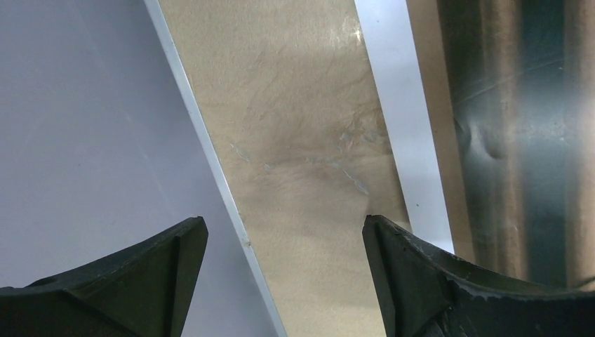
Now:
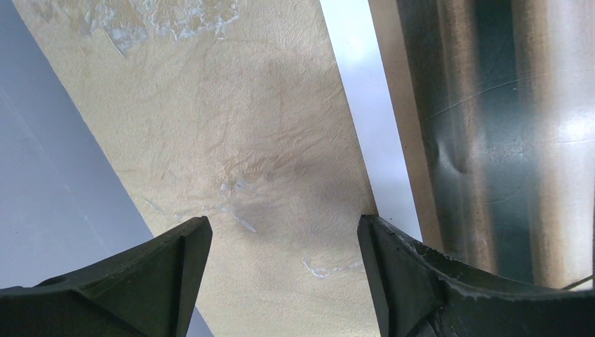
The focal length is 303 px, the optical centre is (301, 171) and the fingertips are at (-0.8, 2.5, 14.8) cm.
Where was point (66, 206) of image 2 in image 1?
[127, 140]
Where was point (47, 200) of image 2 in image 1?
[108, 130]
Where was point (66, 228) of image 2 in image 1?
[127, 166]
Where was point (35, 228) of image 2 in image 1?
[96, 163]
